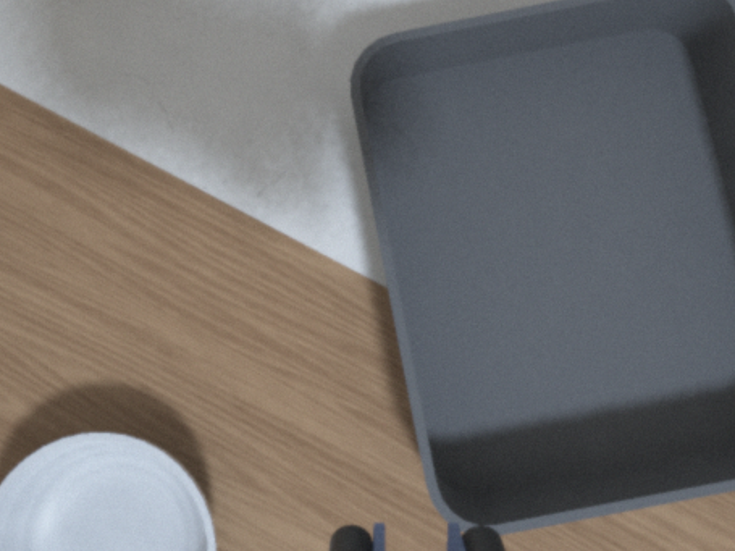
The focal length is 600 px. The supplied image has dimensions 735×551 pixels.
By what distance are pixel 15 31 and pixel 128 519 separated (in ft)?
0.755

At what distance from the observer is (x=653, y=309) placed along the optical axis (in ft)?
0.851

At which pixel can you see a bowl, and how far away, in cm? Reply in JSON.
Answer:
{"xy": [96, 543], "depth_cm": 26.4}

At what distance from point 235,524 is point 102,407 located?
77mm

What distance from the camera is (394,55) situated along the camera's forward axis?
0.807 ft

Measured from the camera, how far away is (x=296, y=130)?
0.903 ft

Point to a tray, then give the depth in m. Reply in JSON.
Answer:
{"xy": [596, 257], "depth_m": 0.262}

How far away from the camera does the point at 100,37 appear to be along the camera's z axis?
28.3cm

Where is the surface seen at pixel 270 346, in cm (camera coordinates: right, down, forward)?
(-4.3, 3.1, 27.0)

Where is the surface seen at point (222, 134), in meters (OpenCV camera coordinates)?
(-0.067, -0.065, 0.277)

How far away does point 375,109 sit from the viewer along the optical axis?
27.1cm

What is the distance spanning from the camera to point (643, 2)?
239 mm

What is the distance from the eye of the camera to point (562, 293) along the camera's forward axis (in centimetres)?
26.2

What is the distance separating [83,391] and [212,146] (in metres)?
0.124

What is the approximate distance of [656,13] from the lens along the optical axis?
252 millimetres
